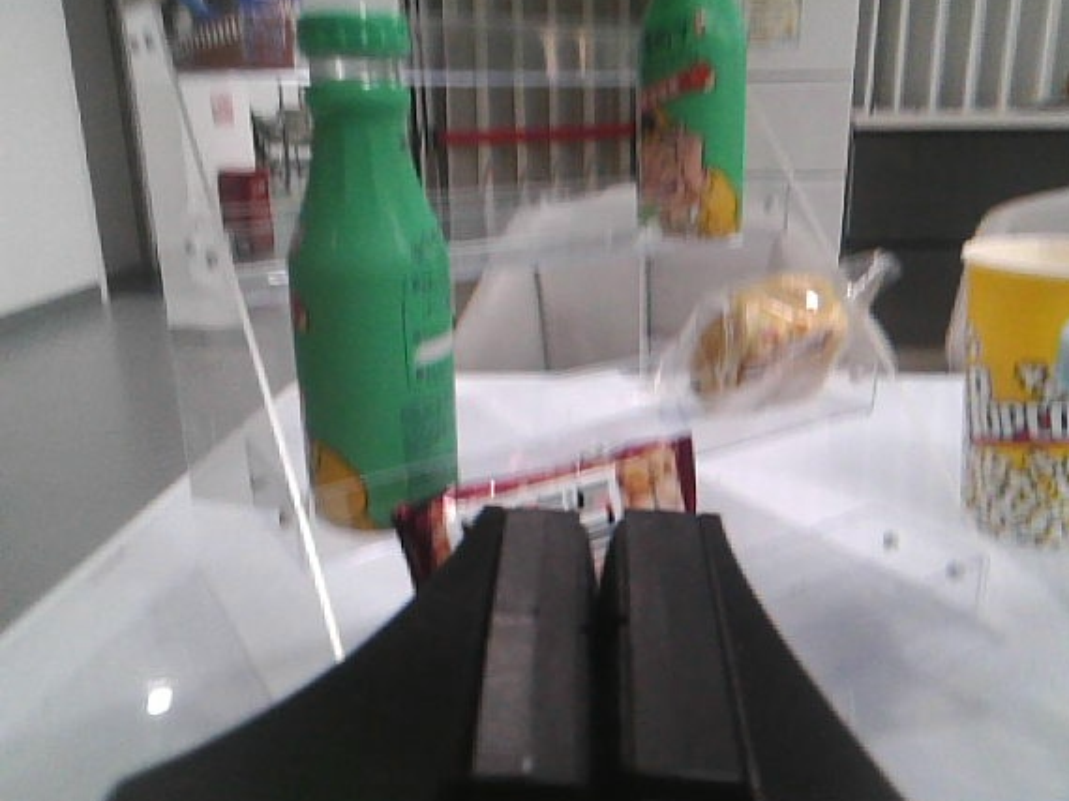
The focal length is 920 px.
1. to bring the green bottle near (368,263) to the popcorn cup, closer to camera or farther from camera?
Farther.
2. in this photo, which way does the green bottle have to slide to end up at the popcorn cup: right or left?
Right.
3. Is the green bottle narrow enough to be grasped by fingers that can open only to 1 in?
No.
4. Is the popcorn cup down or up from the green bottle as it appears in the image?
Down.
